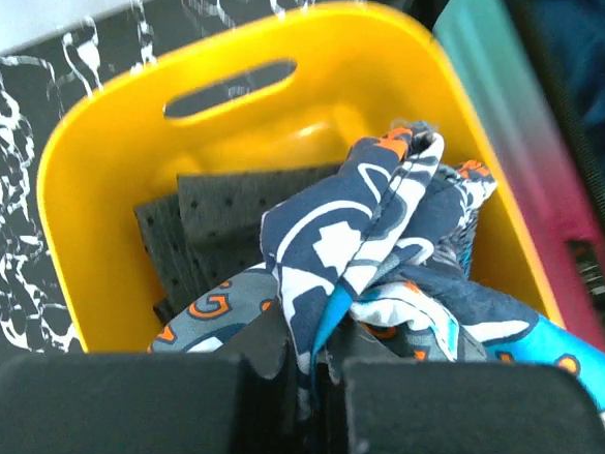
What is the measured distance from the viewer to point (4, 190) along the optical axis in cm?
30.0

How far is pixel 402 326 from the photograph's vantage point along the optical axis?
0.091 m

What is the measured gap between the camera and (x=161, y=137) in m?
0.244

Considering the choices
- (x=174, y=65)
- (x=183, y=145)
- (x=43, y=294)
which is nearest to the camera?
(x=174, y=65)

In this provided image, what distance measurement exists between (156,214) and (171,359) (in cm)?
23.2

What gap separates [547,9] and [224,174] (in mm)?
199

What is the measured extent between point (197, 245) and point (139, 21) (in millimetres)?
186

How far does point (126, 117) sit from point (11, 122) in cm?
15.7

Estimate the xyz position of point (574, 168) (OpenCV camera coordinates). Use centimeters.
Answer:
(14.4, -3.1, 20.8)

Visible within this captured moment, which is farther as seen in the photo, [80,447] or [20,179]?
[20,179]

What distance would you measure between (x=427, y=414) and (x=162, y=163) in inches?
10.67

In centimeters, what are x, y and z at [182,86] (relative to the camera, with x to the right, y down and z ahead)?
(-6.2, -7.3, 21.1)

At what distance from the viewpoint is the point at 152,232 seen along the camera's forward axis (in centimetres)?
25.2

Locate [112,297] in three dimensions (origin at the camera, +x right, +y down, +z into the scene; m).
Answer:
(-0.103, 0.038, 0.219)

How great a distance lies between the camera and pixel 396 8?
0.318 m

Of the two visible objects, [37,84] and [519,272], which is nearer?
[519,272]

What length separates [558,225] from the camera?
0.801 ft

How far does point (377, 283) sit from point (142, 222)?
7.77 inches

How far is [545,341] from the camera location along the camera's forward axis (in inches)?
3.86

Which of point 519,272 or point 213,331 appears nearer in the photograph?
point 213,331

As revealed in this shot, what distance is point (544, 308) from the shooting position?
0.198 m

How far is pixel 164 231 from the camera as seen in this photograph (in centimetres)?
25.3

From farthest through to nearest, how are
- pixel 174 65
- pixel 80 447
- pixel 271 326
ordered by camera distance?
pixel 174 65
pixel 271 326
pixel 80 447
